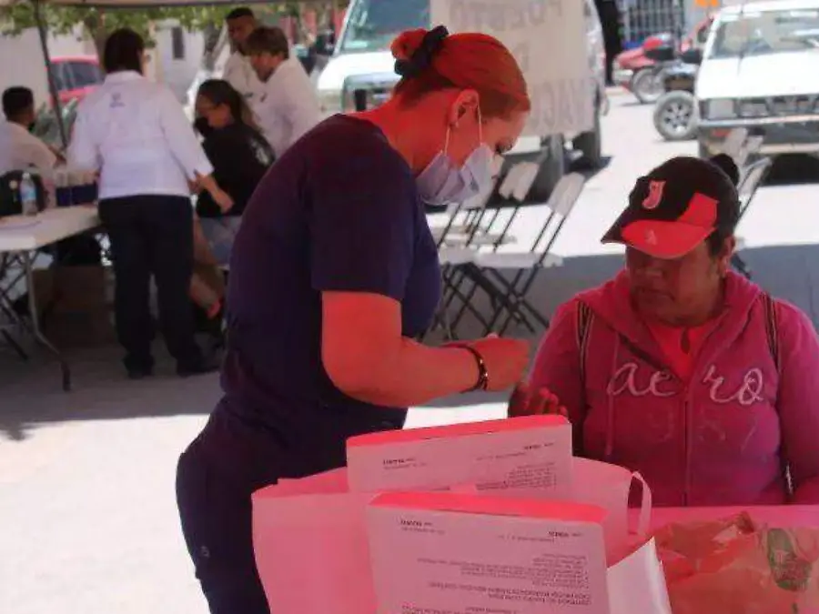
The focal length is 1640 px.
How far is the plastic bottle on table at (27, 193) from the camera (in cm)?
871.9
